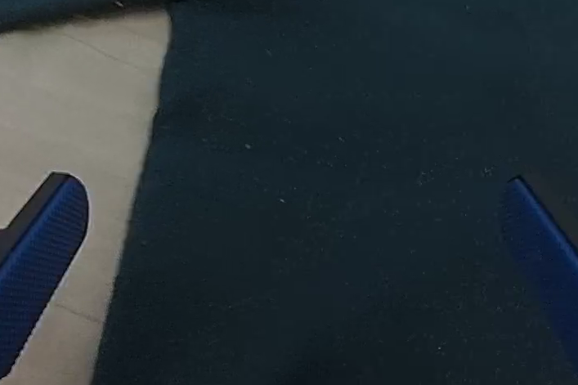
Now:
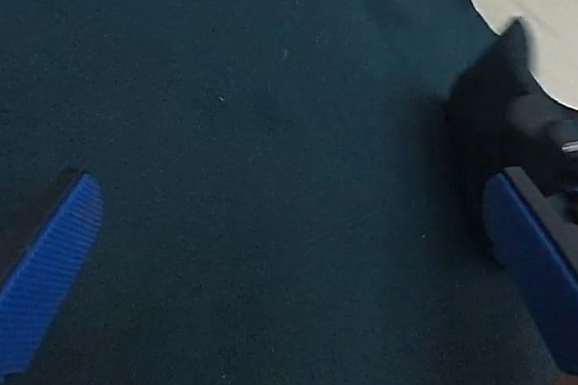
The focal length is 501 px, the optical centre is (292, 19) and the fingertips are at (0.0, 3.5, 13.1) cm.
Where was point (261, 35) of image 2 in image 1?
out of view
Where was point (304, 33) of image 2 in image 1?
out of view
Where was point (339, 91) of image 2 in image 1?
[550, 0]
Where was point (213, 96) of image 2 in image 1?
[461, 7]
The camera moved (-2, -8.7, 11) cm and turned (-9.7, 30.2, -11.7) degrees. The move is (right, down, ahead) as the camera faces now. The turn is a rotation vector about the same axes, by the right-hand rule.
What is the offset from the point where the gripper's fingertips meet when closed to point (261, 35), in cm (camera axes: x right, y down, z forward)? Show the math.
In image 1: out of view, so can't triangulate
Depth ≈ 22.5 cm
Right of the camera = (x - centre x) · depth / focal length = (261 - 292) · 22.5 / 501 = -1.4 cm
Down from the camera = (y - centre y) · depth / focal length = (35 - 19) · 22.5 / 501 = 0.7 cm
From the fingertips = (right, down, depth) - fingertips = (-1.4, 0.7, 22.5) - (0.0, 3.5, 13.1) = (-1.4, -2.8, 9.4) cm
Between the fingers? no
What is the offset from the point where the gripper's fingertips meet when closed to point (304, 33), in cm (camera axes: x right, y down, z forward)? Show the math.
In image 1: out of view, so can't triangulate
Depth ≈ 24.5 cm
Right of the camera = (x - centre x) · depth / focal length = (304 - 292) · 24.5 / 501 = 0.6 cm
Down from the camera = (y - centre y) · depth / focal length = (33 - 19) · 24.5 / 501 = 0.7 cm
From the fingertips = (right, down, depth) - fingertips = (0.6, 0.7, 24.5) - (0.0, 3.5, 13.1) = (0.6, -2.8, 11.4) cm
Between the fingers? no
